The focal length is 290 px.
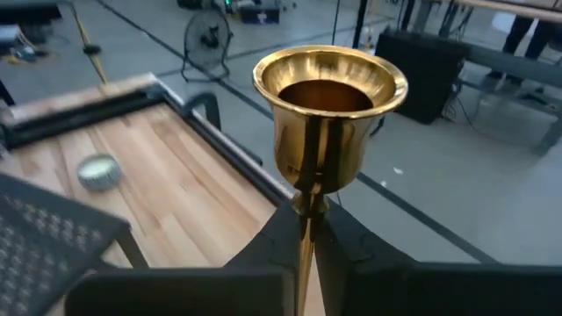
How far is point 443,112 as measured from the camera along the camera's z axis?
2333mm

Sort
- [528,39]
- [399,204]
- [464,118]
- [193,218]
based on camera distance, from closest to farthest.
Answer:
[193,218] → [399,204] → [464,118] → [528,39]

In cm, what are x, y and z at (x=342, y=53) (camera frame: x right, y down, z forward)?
(2.1, -3.6, 9.4)

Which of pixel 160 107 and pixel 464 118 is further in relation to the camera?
pixel 464 118

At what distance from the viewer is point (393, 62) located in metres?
2.20

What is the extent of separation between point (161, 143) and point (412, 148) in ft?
6.08

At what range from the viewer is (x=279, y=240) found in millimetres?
68

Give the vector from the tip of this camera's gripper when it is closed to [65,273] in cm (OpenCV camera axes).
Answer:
(-17.8, 7.0, 11.3)

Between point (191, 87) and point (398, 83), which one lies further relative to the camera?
point (191, 87)

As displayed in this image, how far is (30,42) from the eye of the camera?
3098 millimetres

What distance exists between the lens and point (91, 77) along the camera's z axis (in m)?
2.62

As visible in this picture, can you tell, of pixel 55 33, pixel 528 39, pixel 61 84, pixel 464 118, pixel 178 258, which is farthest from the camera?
pixel 55 33

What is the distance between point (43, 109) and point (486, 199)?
6.729 ft

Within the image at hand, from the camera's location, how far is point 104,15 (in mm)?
4140

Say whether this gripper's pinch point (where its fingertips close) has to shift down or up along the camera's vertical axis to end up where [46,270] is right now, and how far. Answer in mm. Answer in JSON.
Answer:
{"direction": "down", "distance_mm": 68}

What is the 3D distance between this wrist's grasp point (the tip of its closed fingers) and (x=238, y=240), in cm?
31.8

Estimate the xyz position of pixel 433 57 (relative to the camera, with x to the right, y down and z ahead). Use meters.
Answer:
(1.103, -0.733, 2.007)

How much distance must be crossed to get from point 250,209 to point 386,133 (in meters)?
1.91

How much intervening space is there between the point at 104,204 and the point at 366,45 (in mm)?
2970

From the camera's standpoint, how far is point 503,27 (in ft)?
10.53

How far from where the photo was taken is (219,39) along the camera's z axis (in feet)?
8.58

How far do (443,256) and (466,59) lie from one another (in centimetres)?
149.6

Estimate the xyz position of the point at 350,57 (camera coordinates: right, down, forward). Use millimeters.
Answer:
(24, -34, 93)

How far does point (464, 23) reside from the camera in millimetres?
2570

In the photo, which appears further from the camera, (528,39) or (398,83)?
(528,39)

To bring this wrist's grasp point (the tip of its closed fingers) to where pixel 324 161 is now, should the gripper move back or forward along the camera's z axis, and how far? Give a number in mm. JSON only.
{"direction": "back", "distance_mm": 31}

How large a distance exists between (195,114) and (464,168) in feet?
6.13
